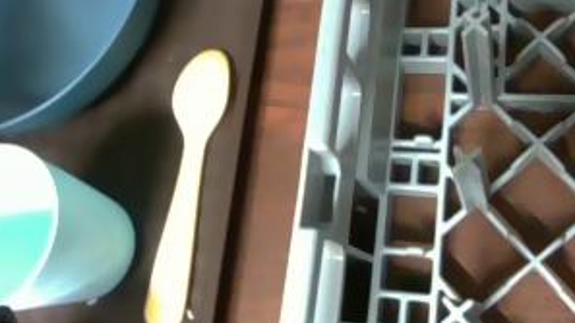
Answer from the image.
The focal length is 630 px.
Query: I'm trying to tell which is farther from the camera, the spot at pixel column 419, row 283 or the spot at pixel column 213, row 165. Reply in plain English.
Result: The spot at pixel column 213, row 165 is further.
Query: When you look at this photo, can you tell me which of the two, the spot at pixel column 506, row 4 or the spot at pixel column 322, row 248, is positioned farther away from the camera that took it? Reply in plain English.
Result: The spot at pixel column 506, row 4 is the farther one.
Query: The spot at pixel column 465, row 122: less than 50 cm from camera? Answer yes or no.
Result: yes
